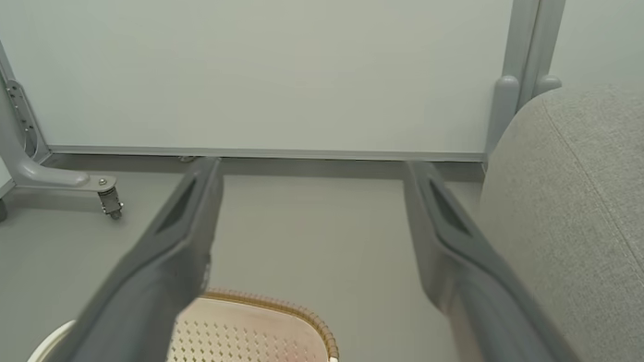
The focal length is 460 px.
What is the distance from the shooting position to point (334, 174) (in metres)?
0.981

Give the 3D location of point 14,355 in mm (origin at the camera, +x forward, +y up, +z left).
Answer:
(657, -258, 451)

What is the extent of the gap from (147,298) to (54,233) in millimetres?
940

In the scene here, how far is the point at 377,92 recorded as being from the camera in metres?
0.828

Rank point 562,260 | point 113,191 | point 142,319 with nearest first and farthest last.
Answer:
point 142,319, point 562,260, point 113,191

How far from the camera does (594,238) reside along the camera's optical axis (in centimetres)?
35.5

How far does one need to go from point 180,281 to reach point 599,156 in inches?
16.34

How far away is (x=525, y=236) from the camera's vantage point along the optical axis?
44.0 centimetres

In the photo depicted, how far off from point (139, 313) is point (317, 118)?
0.812 meters

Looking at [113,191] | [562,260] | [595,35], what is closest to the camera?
[562,260]

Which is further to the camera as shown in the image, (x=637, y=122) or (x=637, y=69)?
(x=637, y=69)

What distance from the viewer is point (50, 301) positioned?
734 mm

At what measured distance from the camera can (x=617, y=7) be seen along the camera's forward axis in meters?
0.698

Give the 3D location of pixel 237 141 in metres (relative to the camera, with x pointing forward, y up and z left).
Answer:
(0.923, 0.081, 0.173)

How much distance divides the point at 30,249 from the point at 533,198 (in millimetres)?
853

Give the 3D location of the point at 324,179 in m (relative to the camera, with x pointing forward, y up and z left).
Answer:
(0.965, 0.004, -0.006)

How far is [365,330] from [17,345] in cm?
51.7

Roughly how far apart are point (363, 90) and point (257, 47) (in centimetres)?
20.9

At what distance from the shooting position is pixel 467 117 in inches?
33.07

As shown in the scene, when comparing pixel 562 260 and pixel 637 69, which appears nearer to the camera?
pixel 562 260

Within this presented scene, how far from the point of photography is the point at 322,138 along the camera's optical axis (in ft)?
2.939

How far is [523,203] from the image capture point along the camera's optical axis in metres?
0.457

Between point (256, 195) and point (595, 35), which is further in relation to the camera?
point (256, 195)
